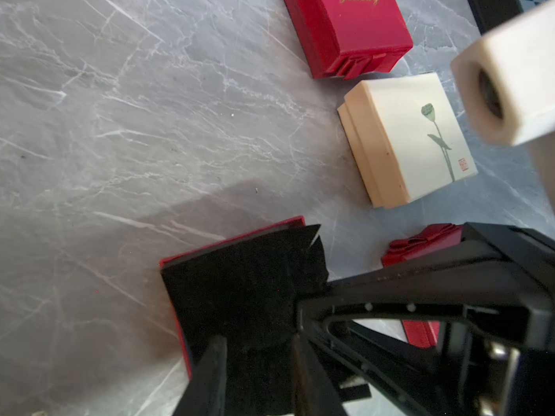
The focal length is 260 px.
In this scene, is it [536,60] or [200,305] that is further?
[200,305]

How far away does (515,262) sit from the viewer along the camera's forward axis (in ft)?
0.330

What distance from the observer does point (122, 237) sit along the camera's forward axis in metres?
0.142

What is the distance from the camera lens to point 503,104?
8.2 centimetres

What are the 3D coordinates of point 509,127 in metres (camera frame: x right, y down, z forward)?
(0.069, -0.023, 0.084)

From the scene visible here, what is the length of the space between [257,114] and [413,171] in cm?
11.8

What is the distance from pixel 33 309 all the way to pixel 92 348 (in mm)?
33

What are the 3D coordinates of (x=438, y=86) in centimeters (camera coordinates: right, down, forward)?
(13.3, -9.5, 22.7)

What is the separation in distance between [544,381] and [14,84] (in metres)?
0.248

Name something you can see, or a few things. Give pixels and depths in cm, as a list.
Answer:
- ribbon (422, 245): 21.4 cm
- closed red box marked Jewelry (344, 21): 19.4 cm

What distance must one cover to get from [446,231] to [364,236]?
0.240 feet

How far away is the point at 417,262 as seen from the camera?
116 millimetres

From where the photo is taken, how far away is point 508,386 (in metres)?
0.085

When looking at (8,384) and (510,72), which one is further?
(8,384)

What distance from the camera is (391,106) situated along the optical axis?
19.8cm

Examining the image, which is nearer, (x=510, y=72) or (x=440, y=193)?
(x=510, y=72)

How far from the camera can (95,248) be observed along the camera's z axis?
0.136m

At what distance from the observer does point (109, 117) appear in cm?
14.9
